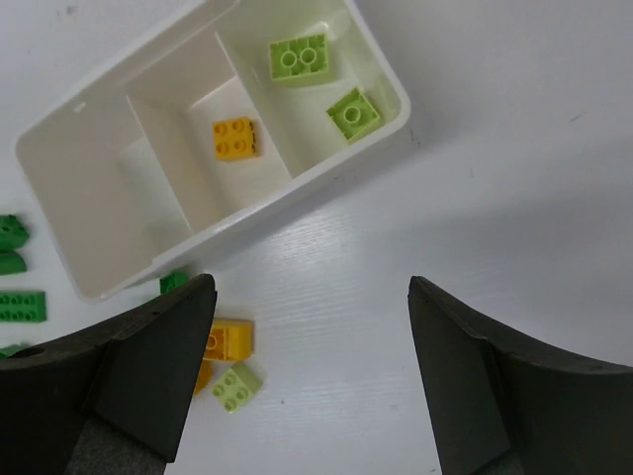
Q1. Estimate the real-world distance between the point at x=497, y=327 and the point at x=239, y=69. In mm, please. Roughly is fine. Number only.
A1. 263

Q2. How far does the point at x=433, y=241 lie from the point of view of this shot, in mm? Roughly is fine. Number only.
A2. 317

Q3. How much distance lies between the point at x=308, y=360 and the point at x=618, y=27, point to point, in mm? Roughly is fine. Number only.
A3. 356

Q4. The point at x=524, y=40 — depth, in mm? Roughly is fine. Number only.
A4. 296

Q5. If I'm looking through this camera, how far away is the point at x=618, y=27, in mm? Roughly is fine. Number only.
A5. 283

